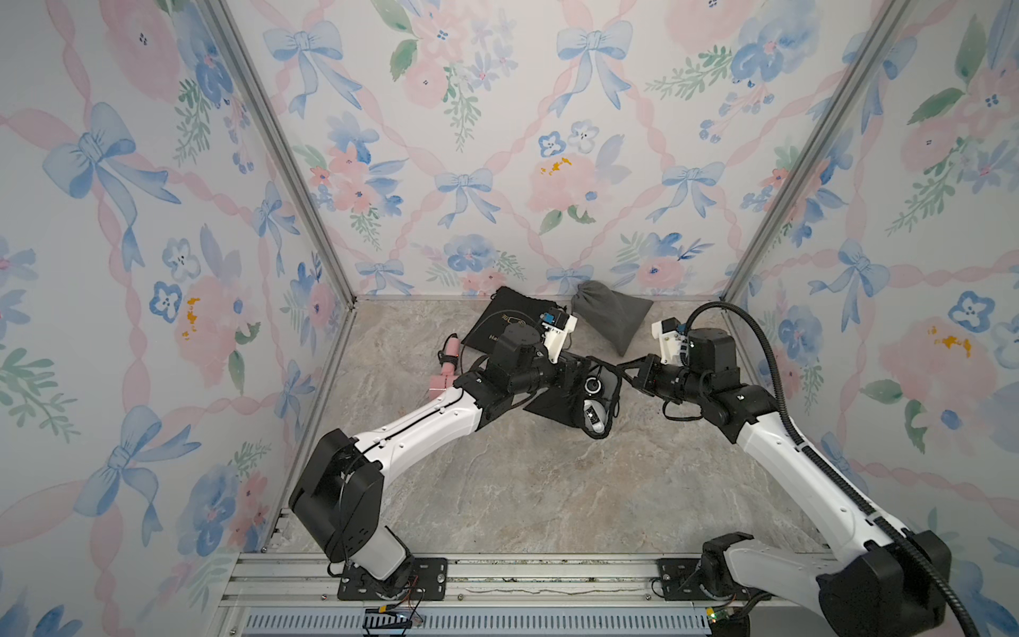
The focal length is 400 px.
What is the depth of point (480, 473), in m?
0.891
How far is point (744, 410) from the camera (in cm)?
55.0
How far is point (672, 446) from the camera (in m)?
0.928
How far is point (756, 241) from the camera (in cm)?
108.2
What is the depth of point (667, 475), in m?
0.886
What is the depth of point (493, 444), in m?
0.935
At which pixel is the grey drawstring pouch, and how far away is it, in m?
(593, 300), 1.127 m
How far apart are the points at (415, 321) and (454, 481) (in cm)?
49.7
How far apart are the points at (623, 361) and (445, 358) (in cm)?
47.9
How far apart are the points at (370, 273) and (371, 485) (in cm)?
89.0
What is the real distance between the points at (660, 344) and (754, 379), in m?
0.549
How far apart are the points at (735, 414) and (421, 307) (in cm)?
90.9
